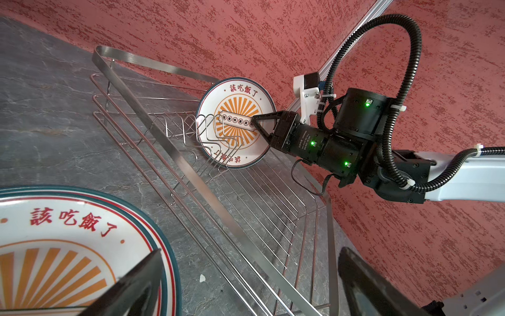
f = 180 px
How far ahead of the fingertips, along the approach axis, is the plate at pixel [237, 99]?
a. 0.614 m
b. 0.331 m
b.
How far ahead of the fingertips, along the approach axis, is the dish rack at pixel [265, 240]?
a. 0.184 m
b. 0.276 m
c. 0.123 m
a.
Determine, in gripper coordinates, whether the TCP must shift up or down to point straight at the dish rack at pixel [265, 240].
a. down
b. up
a.
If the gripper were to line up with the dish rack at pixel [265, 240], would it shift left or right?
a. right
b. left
a.
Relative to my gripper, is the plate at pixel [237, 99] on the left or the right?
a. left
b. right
a.
